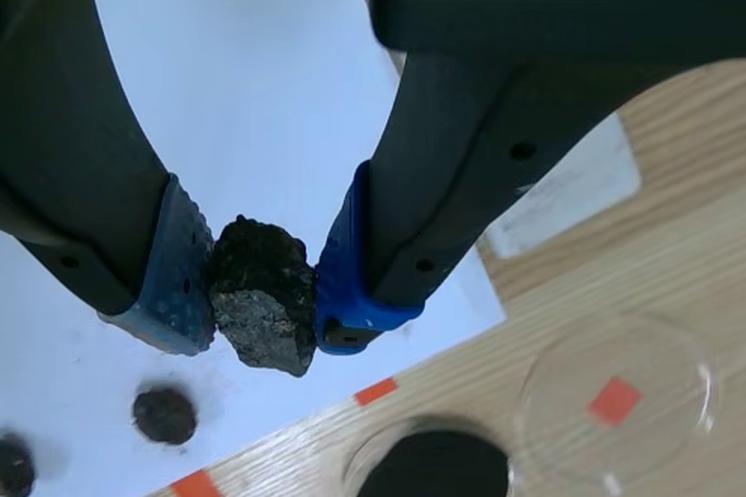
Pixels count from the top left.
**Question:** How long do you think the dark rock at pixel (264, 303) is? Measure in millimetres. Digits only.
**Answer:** 35

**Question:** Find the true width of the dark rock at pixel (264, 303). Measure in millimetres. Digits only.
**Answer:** 24

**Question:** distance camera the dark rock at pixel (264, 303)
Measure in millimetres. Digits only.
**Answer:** 136

